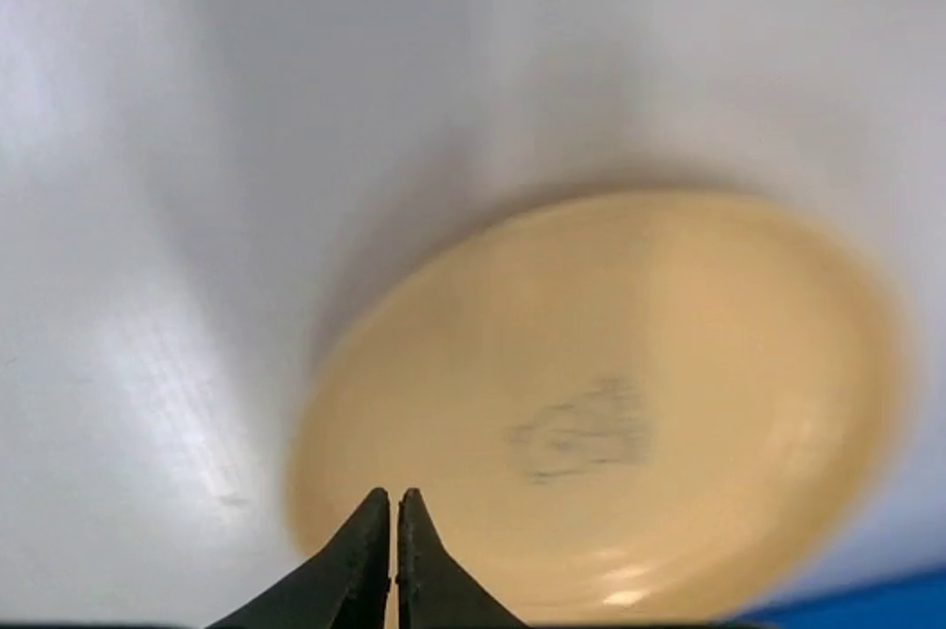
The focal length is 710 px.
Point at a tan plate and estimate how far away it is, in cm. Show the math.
Location: (632, 394)
Endpoints: (308, 408), (896, 408)
Size in the image = 896 - 308 = 588 px
True size ~ 20.1 cm
Depth = focal length * true size / size in the image = 710 * 20.1 / 588 = 24.3 cm
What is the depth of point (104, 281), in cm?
18.8
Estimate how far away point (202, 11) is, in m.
0.151
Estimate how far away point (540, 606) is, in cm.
29.7
